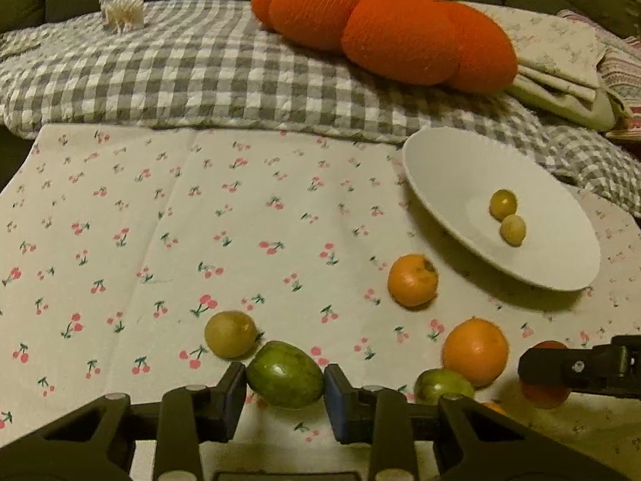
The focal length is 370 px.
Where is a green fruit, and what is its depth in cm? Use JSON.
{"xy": [280, 373], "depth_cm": 14.3}
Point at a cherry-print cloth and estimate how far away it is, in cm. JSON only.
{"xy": [90, 279], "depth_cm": 22.7}
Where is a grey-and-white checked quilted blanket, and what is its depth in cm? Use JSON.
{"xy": [203, 64], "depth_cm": 33.6}
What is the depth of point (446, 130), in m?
0.331
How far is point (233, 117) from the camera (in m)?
0.340
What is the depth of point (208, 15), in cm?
51.9
